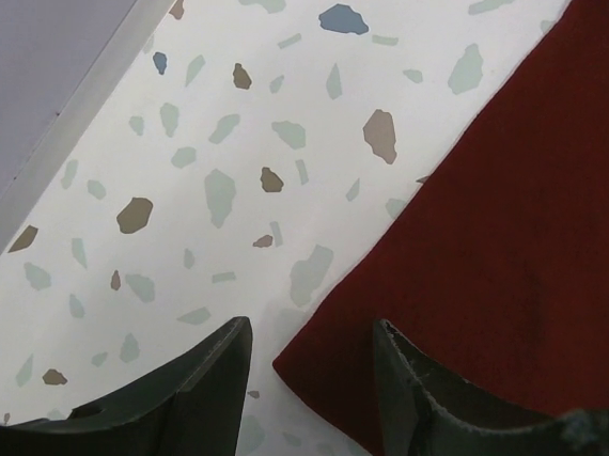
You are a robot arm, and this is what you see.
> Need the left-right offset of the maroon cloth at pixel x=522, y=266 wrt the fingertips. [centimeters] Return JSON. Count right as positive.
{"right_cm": 7.9}
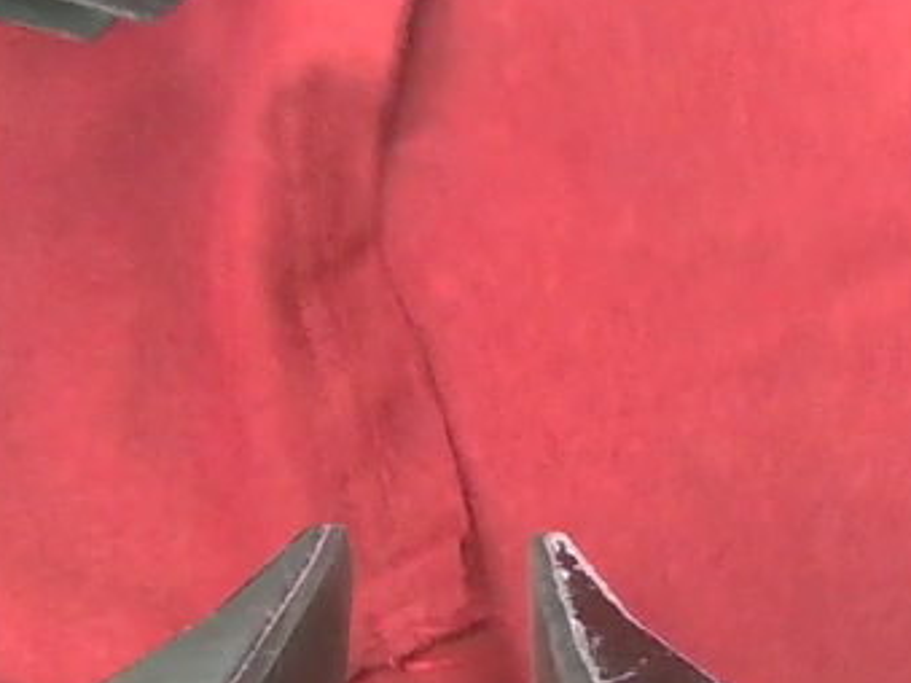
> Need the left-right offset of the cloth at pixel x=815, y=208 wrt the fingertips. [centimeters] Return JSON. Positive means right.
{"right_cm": 7.1}
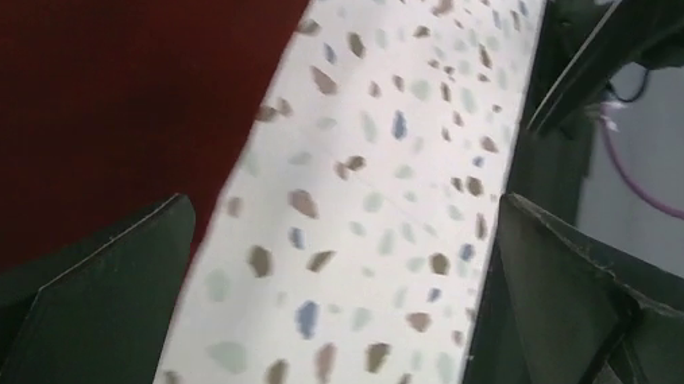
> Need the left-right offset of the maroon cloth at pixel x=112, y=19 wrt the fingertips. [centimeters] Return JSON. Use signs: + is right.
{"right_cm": -10.1}
